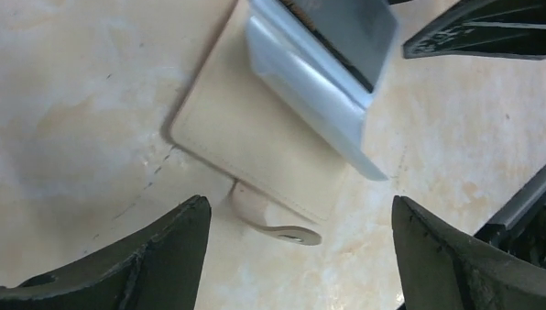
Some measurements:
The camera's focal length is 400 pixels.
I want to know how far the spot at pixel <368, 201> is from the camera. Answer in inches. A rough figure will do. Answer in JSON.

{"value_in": 10}

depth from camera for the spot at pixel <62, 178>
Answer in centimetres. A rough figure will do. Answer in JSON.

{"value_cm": 14}

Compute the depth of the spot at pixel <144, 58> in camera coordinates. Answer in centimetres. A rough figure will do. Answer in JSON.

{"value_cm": 16}

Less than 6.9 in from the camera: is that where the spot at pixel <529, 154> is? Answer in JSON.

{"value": false}

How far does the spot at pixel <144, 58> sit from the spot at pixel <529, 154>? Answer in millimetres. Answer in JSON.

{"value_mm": 436}

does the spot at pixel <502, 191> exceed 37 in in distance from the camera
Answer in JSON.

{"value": false}

